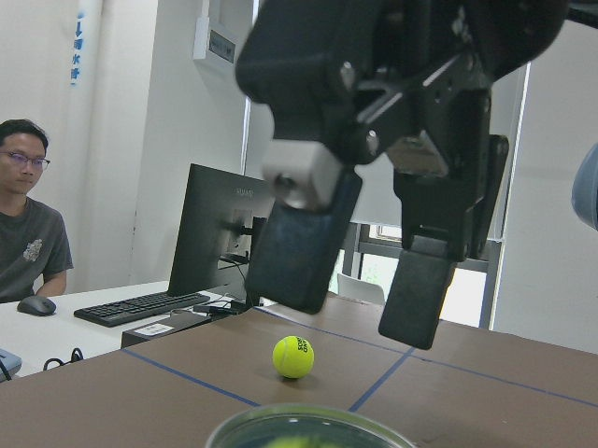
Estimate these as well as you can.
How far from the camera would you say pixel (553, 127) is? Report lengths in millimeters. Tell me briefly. The range from the camera to pixel (553, 127) is 2212 mm.
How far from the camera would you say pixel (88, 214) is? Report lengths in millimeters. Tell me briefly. The range from the camera to pixel (88, 214) is 2423 mm.
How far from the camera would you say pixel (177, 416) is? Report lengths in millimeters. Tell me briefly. The range from the camera to pixel (177, 416) is 553 mm.
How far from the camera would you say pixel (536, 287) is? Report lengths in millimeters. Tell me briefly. The range from the camera to pixel (536, 287) is 2239 mm.
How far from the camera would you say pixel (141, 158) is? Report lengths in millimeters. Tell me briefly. The range from the camera to pixel (141, 158) is 2262 mm.
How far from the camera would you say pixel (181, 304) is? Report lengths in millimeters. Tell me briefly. The range from the camera to pixel (181, 304) is 1382 mm.
